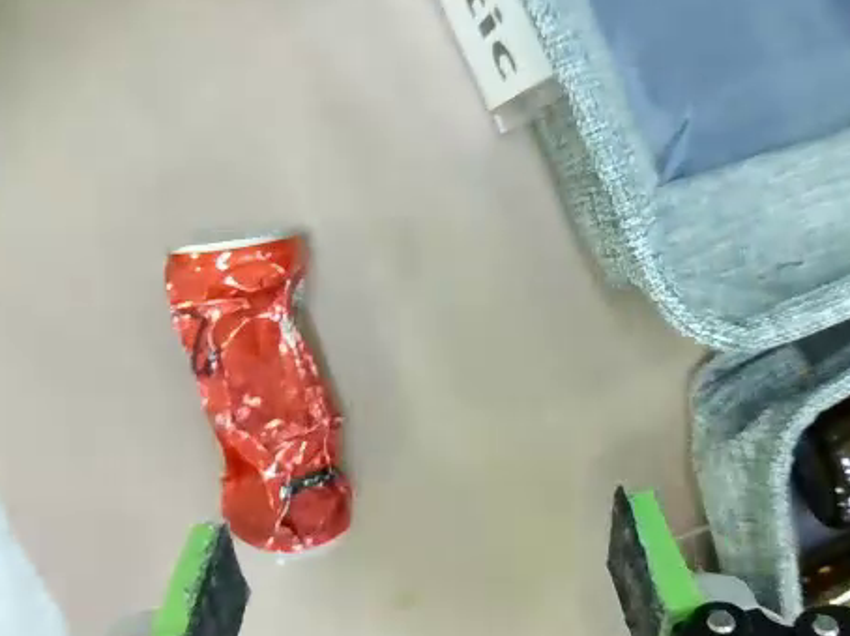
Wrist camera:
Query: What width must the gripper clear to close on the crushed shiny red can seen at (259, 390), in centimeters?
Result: 4.8 centimeters
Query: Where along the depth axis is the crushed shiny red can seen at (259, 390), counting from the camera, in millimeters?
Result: 239 millimeters
